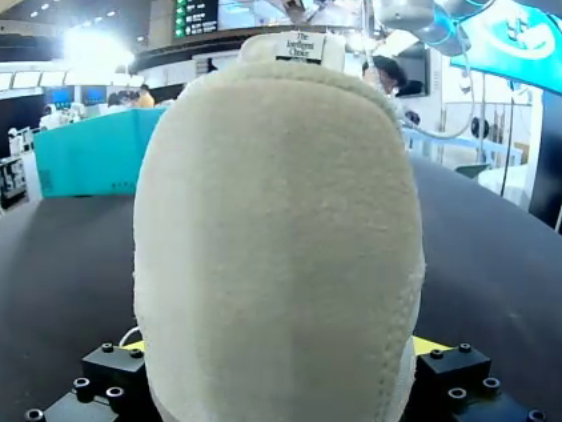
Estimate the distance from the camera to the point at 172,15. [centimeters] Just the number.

494.0

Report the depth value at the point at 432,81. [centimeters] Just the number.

441.5

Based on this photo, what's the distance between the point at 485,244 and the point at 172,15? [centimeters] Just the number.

706.2

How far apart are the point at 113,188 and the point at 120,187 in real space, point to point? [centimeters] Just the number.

1.6

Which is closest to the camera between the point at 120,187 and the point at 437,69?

point at 120,187

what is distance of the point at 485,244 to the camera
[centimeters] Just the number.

24.6

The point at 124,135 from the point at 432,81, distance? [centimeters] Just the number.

561.5

